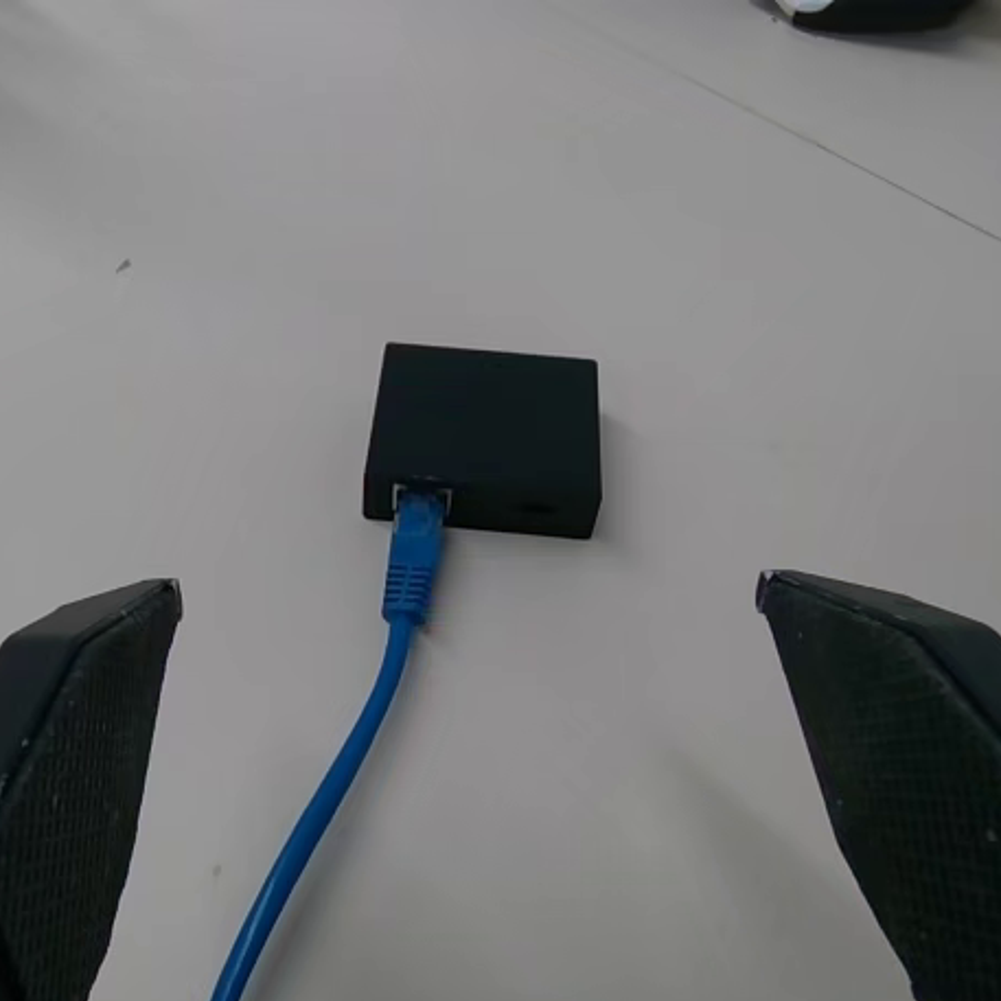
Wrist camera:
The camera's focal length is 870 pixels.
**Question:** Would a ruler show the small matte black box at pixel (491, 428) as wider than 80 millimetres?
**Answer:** No

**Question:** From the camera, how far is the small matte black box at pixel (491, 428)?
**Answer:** Around 20.3 centimetres.

